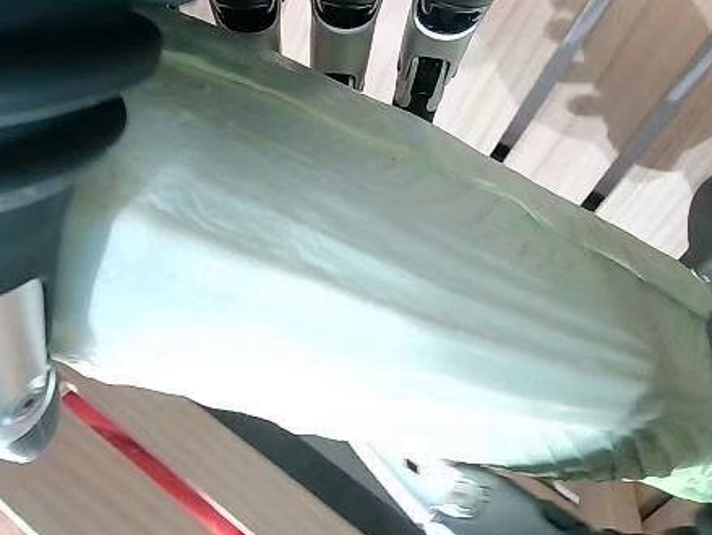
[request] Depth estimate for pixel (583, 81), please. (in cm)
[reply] approx. 40 centimetres
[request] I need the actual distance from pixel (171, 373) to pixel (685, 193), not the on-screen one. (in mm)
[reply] approx. 423 millimetres
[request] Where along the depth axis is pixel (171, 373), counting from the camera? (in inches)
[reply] approx. 4 inches
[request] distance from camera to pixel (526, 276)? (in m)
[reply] approx. 0.12 metres
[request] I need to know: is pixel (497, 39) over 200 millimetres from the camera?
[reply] yep
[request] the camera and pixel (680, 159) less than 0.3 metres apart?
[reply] nope
